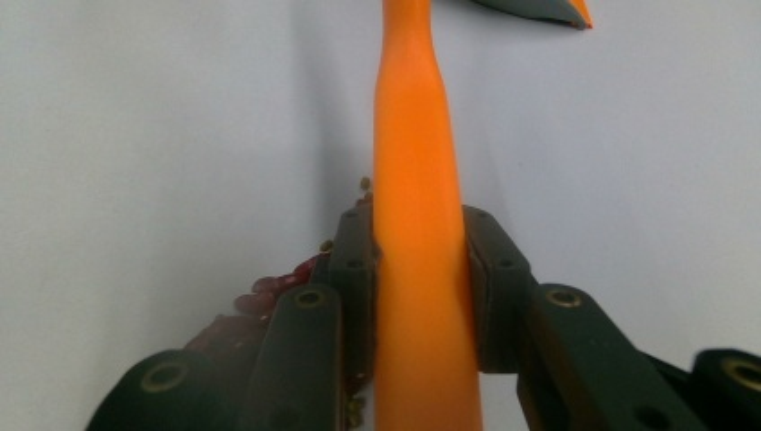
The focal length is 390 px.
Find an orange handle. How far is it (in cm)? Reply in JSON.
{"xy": [426, 369], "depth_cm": 7.4}
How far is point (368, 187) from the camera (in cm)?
17.2
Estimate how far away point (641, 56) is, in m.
0.237
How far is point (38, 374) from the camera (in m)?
0.127
